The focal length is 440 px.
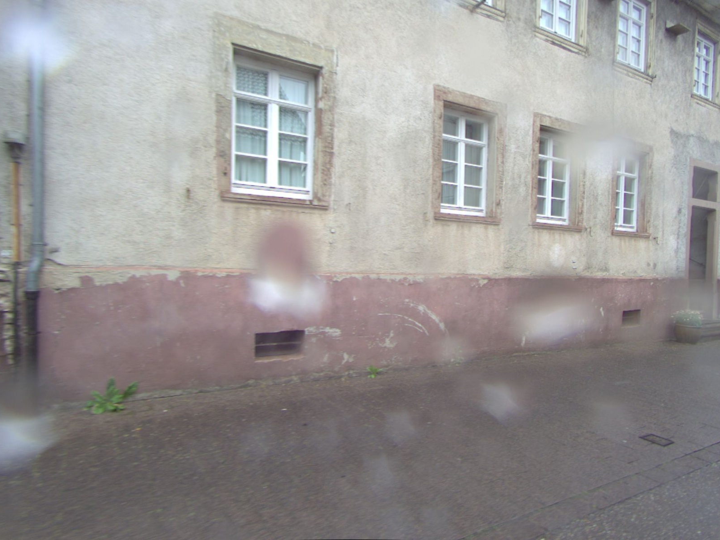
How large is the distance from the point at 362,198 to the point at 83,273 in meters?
3.07

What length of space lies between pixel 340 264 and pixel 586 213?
16.1 ft

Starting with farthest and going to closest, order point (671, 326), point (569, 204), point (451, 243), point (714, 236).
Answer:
point (714, 236)
point (671, 326)
point (569, 204)
point (451, 243)

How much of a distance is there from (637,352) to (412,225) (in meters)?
4.65

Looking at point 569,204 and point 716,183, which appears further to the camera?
point 716,183

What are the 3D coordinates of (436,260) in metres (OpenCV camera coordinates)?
(1.04, -0.13, 6.09)

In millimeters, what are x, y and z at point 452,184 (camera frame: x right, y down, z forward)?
(1338, -1194, 6490)

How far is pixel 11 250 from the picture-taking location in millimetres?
3742

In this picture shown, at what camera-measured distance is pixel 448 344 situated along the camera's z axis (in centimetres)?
617

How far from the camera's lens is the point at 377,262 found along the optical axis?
5.61m

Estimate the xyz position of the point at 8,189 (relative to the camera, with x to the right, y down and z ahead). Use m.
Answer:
(-2.98, -0.66, 3.72)

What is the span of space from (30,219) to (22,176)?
38 cm

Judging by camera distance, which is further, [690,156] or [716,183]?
[716,183]

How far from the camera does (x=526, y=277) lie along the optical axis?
696cm

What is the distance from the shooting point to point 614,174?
8627mm

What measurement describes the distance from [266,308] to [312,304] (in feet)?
1.83

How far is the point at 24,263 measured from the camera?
148 inches

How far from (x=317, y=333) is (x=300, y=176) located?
1.81m

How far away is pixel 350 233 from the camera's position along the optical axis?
17.6 feet

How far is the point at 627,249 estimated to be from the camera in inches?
332

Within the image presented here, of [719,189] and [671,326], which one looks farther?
[719,189]

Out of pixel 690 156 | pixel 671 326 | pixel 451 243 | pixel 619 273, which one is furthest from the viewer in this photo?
pixel 690 156

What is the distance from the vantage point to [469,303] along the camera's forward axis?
634 cm
